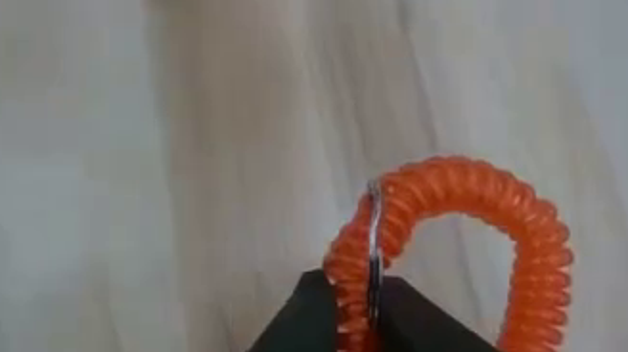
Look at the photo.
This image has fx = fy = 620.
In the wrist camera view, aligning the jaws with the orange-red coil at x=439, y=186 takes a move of 1.4 cm right and 2.0 cm up.
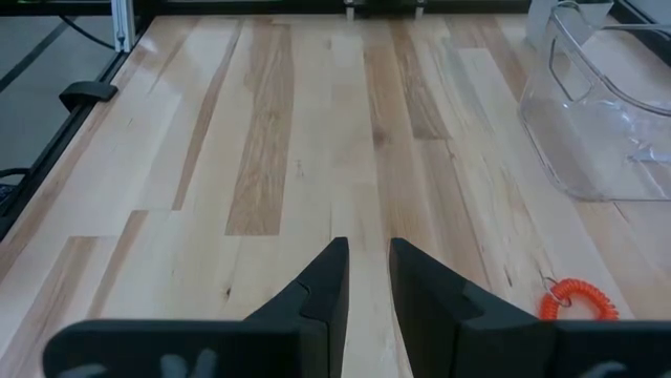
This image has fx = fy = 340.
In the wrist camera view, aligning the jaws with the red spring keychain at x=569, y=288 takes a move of 16.2 cm right and 9.9 cm down.
